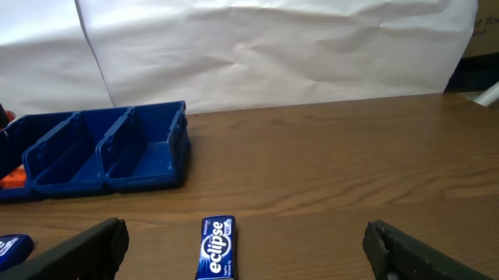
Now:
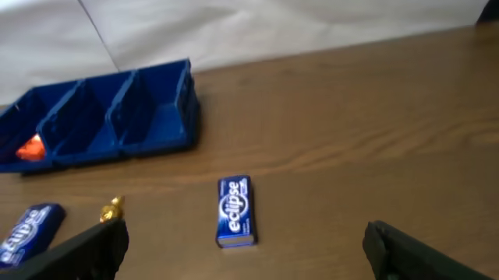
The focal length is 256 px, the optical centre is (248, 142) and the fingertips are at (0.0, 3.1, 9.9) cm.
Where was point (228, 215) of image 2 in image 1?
[210, 255]
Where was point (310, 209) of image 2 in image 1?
[293, 254]
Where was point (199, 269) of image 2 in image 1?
out of view
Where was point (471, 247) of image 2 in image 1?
out of view
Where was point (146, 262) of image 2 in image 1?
out of view
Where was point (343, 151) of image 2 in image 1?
[327, 197]
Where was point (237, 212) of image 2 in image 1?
[219, 253]
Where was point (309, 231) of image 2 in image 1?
[291, 276]
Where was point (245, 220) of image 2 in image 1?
[227, 262]
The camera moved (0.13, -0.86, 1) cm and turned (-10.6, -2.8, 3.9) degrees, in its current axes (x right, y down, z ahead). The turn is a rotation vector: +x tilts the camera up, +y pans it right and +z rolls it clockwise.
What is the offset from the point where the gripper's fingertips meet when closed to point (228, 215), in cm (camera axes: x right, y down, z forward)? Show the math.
Same point in image 1: (210, 255)
Lens distortion: small, but the shift is too small to rely on once the turn is undone
Depth by eye ≈ 26.2 cm
Right of the camera = (x - centre x) * depth / focal length = (228 - 248) * 26.2 / 256 = -2.0 cm
Down from the camera = (y - centre y) * depth / focal length = (215 - 142) * 26.2 / 256 = 7.5 cm
From the fingertips = (right, down, depth) - fingertips = (-2.0, 7.5, 26.2) - (0.0, 3.1, 9.9) = (-2.0, 4.4, 16.3) cm
Would closing now pinch that exact spot? no
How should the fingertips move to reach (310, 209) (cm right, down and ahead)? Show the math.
Same point in image 1: (293, 254)
Lens distortion: small
Corrected for the turn = (293, 254) rotated by (10.6, 2.8, -3.9) degrees = (309, 199)
Parallax in y = 199 - 209 = -10 px
Pixels from centre = 199 - 142 = 57 px
Depth = (focal length * move down - pixels from centre * move ahead) / parallax = (256 * (-0.86) - 57 * 1) / (-10) = (-220.16 - 57) / (-10) = -277.16 / (-10) = 27.7 cm
Right of the camera = (x - centre x) * depth / focal length = (310 - 248) * 27.7 / 256 = 6.7 cm
Down from the camera = (y - centre y) * depth / focal length = (209 - 142) * 27.7 / 256 = 7.2 cm
From the fingertips = (right, down, depth) - fingertips = (6.7, 7.2, 27.7) - (0.0, 3.1, 9.9) = (6.7, 4.1, 17.8) cm
Would closing now pinch that exact spot? no
